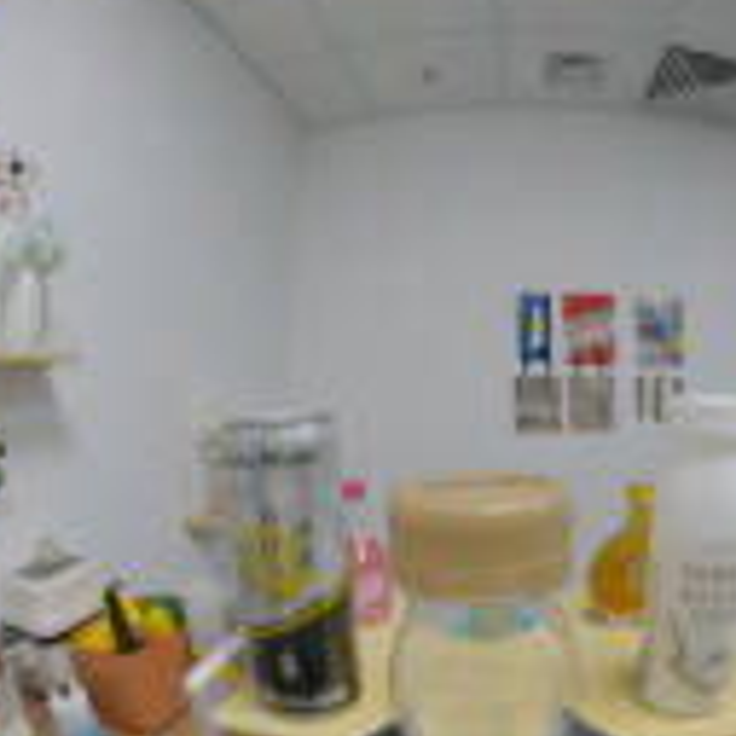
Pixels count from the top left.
From the viewpoint of this photo, the spot at pixel x=182, y=194 is 5ft away.
The camera sees the spot at pixel x=657, y=466 at a depth of 6ft.
Measured from the camera, the spot at pixel x=118, y=396 is 4ft away.
The spot at pixel x=721, y=304 lies at roughly 6ft from the camera.
